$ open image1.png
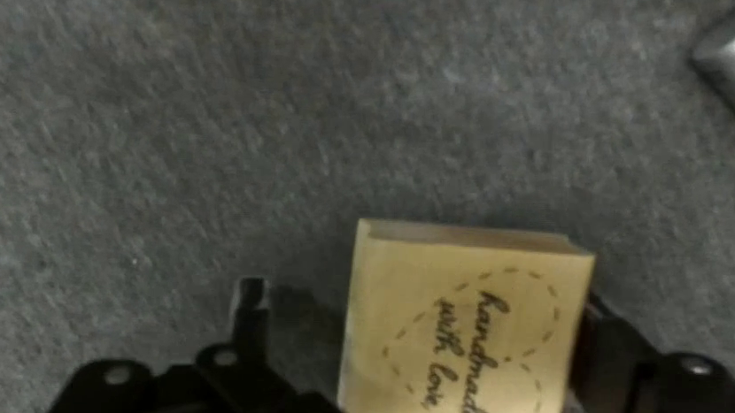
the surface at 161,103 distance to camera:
15.5 cm
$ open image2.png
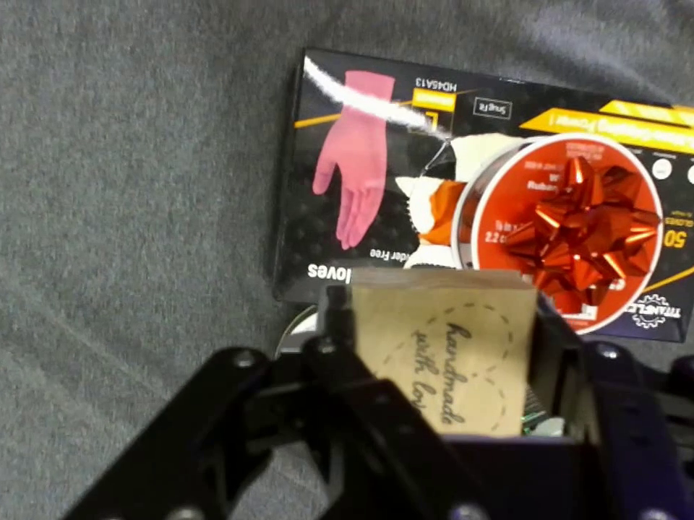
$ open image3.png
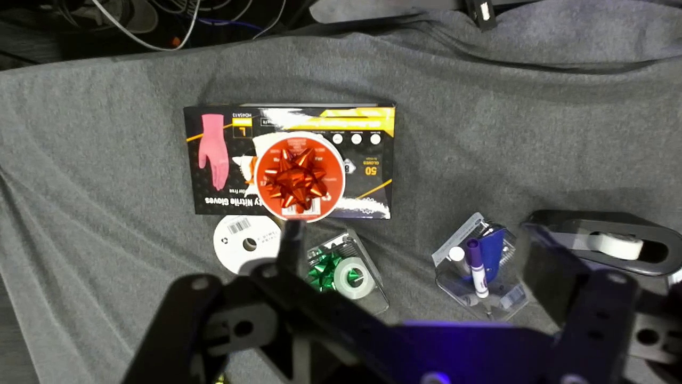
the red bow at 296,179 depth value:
39.9 cm
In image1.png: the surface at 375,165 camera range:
16.3 cm
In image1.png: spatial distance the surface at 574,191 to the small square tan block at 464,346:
5.0 cm
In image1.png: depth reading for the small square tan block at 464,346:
14.7 cm
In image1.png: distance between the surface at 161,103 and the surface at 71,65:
2.3 cm
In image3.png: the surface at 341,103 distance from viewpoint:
47.5 cm
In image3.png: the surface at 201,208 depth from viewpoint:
47.5 cm
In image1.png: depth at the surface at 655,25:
16.0 cm
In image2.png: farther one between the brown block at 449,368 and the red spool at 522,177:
The red spool
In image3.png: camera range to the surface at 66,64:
50.1 cm
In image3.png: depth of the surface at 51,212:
55.6 cm
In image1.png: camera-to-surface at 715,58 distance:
15.4 cm
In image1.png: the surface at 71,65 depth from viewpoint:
15.1 cm
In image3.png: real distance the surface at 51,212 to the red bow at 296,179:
39.9 cm
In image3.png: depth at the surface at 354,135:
43.2 cm
